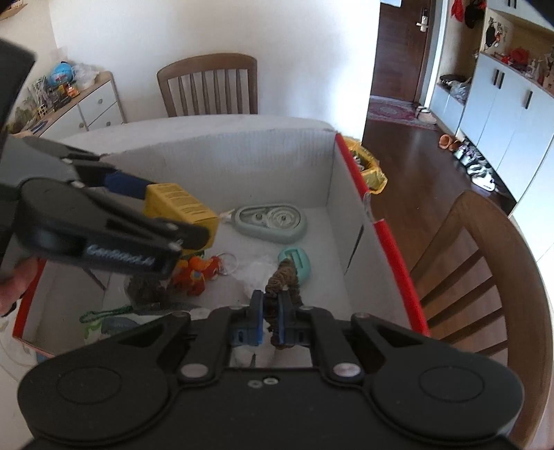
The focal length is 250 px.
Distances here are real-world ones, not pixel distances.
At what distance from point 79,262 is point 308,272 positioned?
199 mm

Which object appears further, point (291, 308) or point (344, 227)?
point (344, 227)

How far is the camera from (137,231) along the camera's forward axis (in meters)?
0.110

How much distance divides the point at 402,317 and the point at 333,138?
0.184 meters

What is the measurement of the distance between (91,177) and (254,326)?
0.515 feet

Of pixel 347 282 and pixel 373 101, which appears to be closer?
pixel 347 282

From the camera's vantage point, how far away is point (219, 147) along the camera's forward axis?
0.811 ft

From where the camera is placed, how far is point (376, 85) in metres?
2.286

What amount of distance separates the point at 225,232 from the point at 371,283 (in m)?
0.178

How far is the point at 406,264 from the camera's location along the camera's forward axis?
1.128 m

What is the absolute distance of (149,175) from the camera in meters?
0.260

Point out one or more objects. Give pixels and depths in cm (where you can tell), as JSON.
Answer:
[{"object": "orange toy", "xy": [197, 270], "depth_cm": 23.3}, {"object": "brown braided hair tie", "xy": [282, 277]}, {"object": "yellow bag", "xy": [370, 169], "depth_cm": 116.3}, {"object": "cardboard box", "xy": [391, 242], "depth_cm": 15.2}]

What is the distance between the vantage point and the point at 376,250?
16.7 cm

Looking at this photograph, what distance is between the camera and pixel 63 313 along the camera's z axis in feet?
0.556

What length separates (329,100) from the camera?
109.4 cm

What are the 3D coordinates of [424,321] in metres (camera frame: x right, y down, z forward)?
(0.083, 0.046, 0.117)

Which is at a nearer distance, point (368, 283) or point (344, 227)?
point (368, 283)

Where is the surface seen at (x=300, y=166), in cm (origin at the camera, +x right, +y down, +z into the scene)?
(3.1, -7.5, 27.1)
